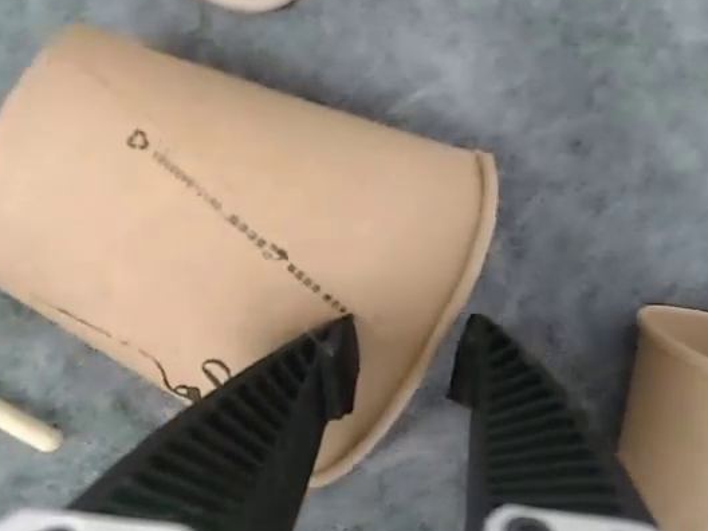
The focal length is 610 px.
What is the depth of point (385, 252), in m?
0.128
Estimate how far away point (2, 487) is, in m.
0.148
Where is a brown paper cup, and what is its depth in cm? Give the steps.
Pixel: (189, 215)
Endpoints: (9, 97), (439, 340)
Apparent size = √((439 - 9)² + (340 - 97)²) = 494 px
True size ≈ 10.0 cm
Depth = focal length × true size / apparent size = 610 × 10.0 / 494 = 12.3 cm
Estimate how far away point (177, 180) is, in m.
0.121
